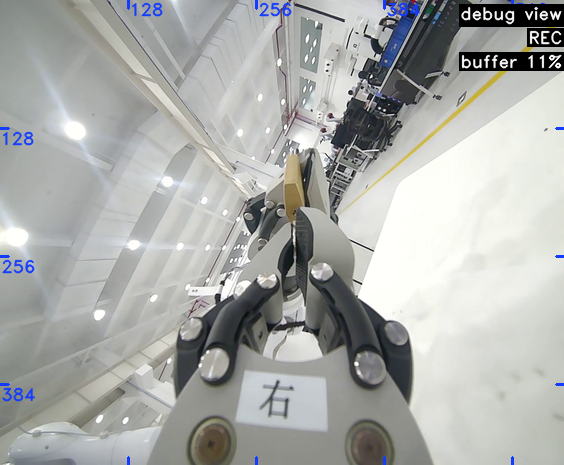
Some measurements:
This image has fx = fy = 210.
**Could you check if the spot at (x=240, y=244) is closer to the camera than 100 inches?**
no

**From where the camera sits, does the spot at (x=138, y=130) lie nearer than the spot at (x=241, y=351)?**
no

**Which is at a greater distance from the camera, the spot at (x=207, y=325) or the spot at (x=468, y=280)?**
the spot at (x=468, y=280)

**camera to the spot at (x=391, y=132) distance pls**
187.0 inches

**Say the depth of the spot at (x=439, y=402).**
9.1 inches

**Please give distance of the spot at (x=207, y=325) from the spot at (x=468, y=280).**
13.4 inches

